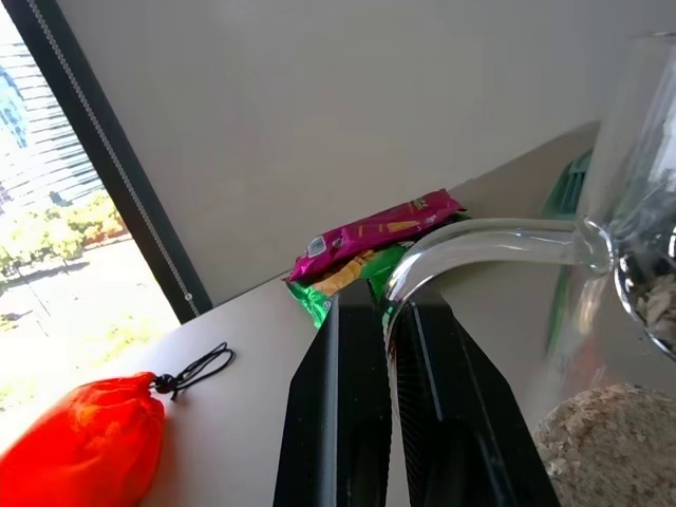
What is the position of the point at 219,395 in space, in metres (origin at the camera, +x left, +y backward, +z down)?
(0.096, -0.331, 0.113)

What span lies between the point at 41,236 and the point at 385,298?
105.1 cm

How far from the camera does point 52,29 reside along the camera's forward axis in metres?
0.535

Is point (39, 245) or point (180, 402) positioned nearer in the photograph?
point (180, 402)

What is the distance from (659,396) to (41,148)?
106.4cm

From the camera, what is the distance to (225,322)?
0.438m

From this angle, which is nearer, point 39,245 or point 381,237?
point 381,237

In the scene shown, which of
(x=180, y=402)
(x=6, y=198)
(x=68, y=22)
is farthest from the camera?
(x=6, y=198)

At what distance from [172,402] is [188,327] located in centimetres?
13.2

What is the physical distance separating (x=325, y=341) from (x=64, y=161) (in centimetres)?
102.1

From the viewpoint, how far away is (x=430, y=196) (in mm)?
469

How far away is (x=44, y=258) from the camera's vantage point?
913mm

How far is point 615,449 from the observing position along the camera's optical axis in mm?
87

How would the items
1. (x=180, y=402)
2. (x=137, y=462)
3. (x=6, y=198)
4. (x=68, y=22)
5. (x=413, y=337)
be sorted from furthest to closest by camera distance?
(x=6, y=198) > (x=68, y=22) > (x=180, y=402) > (x=137, y=462) > (x=413, y=337)

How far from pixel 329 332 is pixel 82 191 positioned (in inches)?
40.13

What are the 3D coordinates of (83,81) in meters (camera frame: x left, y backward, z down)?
(0.351, -0.562, -0.237)

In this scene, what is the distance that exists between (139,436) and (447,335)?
25.9 centimetres

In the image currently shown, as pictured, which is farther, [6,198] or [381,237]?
[6,198]

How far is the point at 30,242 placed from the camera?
0.894 meters

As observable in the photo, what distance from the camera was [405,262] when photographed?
8.7 cm

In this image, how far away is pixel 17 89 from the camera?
31.92 inches

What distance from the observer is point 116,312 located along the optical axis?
3.260ft

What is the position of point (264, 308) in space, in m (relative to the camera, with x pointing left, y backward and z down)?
(0.079, -0.439, 0.058)
